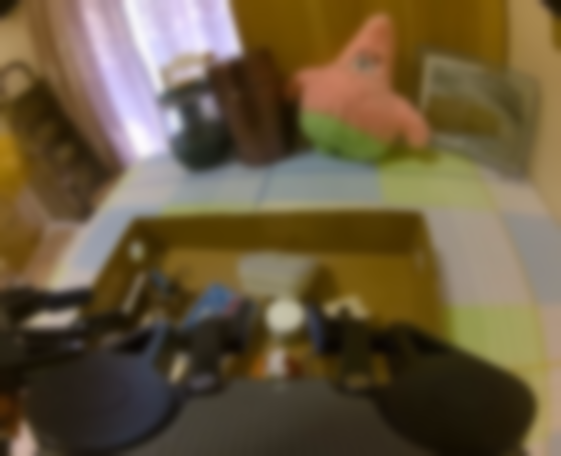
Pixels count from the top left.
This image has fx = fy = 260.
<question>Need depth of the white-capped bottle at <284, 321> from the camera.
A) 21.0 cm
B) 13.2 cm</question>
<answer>A)</answer>
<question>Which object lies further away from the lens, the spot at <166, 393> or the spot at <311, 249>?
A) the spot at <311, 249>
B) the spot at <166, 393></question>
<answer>A)</answer>
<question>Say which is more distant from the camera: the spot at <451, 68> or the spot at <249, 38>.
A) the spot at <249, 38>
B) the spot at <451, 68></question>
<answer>A)</answer>
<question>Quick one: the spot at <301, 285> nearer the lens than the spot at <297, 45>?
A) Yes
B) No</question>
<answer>A)</answer>
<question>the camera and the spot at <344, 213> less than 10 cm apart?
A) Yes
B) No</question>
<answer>B)</answer>
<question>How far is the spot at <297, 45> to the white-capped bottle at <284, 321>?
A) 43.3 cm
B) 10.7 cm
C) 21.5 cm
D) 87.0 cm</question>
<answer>A)</answer>
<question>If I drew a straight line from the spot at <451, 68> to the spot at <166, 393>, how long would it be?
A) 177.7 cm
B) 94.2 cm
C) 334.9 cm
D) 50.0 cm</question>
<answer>D)</answer>
